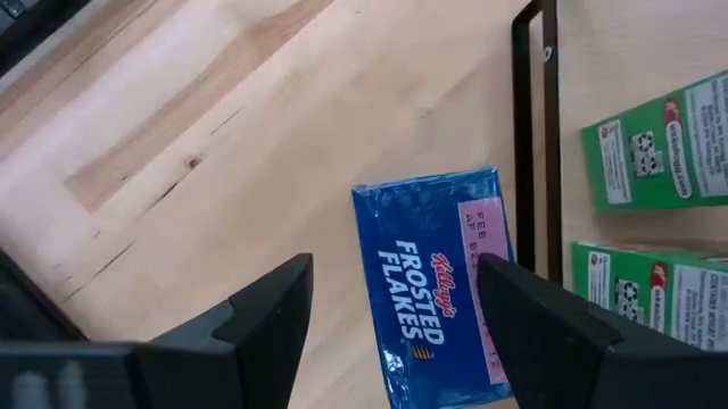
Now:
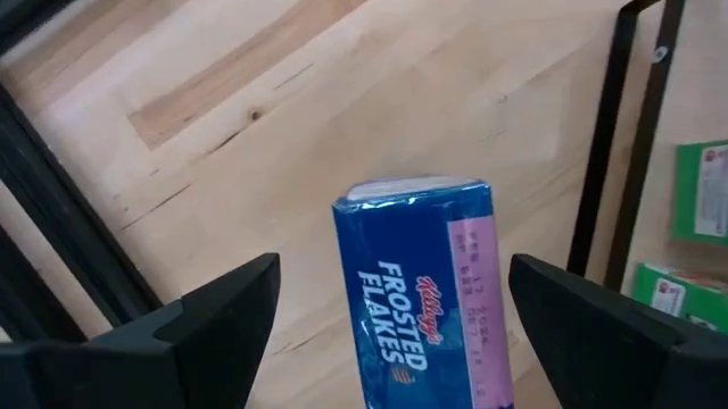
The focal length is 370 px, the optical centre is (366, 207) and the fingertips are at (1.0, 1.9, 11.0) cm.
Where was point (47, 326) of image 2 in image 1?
out of view
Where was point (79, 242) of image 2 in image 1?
[19, 320]
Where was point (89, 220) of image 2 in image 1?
[30, 296]
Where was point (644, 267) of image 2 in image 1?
[576, 245]
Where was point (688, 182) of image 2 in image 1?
[595, 160]
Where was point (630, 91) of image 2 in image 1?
[536, 94]
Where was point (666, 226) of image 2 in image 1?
[586, 205]
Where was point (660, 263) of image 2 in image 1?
[587, 237]
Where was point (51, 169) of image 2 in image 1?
out of view
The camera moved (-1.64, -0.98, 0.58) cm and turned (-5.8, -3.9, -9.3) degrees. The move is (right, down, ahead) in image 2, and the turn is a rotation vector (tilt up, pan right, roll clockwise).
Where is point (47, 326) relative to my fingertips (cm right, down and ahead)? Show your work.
Same point in image 1: out of view, so can't triangulate
Depth by eye ≈ 21.7 cm
Right of the camera ≈ -19.0 cm
Down from the camera ≈ 7.1 cm
Offset = (right, down, depth) - fingertips = (-19.0, 7.1, 21.7) - (1.0, 1.9, 11.0) = (-20.0, 5.2, 10.7) cm
Would the fingertips close on that exact spot? no
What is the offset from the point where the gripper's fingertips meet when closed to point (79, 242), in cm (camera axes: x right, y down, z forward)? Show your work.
Same point in image 1: (19, 320)
Lens distortion: small
Without the rotation = (19, 320) rotated by (5.8, 3.9, 9.3) degrees = (59, 224)
Parallax in x = 59 - 79 = -20 px
Pixels from centre = 59 - 366 = -307 px
Depth = (focal length · move right - pixels from centre · move ahead) / parallax = (370 · (-1.64) - (-307) · 0.58) / (-20) = (-606.8 - (-178.06)) / (-20) = -428.74 / (-20) = 21.4 cm
Right of the camera ≈ -16.9 cm
Down from the camera ≈ 2.1 cm
Offset = (right, down, depth) - fingertips = (-16.9, 2.1, 21.4) - (1.0, 1.9, 11.0) = (-17.9, 0.2, 10.4) cm
Would the fingertips close on that exact spot? no
